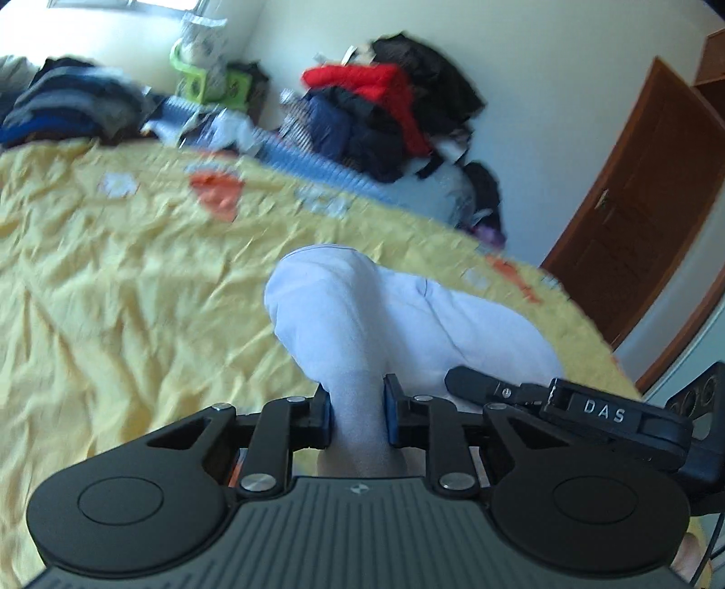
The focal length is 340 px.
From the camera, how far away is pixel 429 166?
1546 mm

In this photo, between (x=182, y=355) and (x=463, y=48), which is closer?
(x=182, y=355)

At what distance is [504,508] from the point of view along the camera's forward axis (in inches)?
1.93

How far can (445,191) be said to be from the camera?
1.53m

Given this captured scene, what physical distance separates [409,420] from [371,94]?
4.732 ft

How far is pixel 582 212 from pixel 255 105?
2258mm

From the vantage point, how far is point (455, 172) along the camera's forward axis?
156.2 centimetres

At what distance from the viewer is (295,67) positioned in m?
1.92

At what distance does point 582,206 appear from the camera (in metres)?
1.69

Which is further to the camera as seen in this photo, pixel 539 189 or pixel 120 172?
pixel 539 189

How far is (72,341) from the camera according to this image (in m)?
0.17

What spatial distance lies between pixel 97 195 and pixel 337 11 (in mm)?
2273

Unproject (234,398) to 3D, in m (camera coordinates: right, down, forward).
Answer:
(-0.083, 0.065, 0.211)

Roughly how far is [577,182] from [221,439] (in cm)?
220.5

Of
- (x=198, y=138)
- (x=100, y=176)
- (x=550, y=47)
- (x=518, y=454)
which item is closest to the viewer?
(x=518, y=454)

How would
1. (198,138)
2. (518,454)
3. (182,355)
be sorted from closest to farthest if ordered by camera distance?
(518,454) < (182,355) < (198,138)

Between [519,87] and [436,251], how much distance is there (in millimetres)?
1725

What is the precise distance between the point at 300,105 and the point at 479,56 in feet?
3.80

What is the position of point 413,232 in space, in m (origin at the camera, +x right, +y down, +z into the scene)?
(0.096, -0.122, 0.592)

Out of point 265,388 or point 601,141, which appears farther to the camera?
point 601,141

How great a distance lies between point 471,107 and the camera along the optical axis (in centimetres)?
161.4

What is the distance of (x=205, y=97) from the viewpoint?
1494 millimetres

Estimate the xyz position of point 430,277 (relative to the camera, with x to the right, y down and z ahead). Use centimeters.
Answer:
(10.3, -3.4, 48.3)
